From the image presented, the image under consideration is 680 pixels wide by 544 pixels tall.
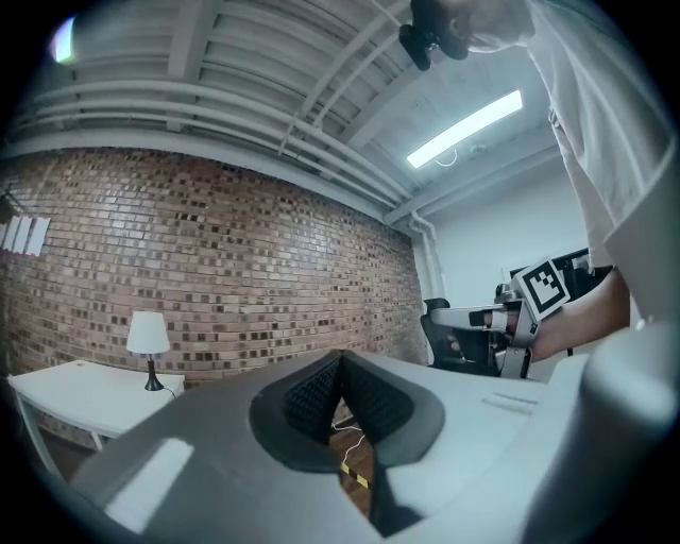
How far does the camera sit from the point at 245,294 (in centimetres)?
99.1

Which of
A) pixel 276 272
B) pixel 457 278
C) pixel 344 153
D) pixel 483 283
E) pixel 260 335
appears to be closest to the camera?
pixel 260 335

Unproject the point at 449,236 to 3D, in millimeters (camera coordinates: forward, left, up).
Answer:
(2173, -1715, 560)

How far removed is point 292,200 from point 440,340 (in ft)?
6.422

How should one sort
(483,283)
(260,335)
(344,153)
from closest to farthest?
(260,335), (344,153), (483,283)

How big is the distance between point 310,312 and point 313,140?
1759 millimetres

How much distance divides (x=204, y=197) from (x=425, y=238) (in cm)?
278.8

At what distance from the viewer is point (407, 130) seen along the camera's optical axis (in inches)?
54.56

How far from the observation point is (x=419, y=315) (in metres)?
2.352

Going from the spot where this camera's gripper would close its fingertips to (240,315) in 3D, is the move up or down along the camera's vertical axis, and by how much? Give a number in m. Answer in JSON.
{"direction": "down", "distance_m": 0.227}

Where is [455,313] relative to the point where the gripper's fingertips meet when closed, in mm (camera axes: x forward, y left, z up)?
(66, -141, 0)

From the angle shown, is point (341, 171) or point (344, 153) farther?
point (341, 171)

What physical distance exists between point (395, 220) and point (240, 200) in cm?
199.4

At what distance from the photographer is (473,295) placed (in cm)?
184.1

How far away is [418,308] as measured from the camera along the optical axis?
7.755 ft

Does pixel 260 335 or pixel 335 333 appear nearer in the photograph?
pixel 260 335

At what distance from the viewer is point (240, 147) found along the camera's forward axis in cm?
115.8

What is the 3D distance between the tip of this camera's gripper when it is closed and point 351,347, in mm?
1466

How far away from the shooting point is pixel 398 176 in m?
2.137

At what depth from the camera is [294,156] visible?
127.3cm

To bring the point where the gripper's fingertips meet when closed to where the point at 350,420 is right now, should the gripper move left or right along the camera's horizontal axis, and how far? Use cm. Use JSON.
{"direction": "right", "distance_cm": 9.1}

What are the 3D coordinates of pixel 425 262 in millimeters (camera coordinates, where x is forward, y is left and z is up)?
(2578, -1489, 163)

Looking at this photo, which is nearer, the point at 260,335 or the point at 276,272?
the point at 260,335

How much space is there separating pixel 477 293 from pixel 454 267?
0.510 meters

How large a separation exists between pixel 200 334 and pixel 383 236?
224.5 cm

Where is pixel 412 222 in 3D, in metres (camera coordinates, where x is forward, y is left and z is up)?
(2.243, -1.108, 0.754)

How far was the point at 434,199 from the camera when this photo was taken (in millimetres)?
1796
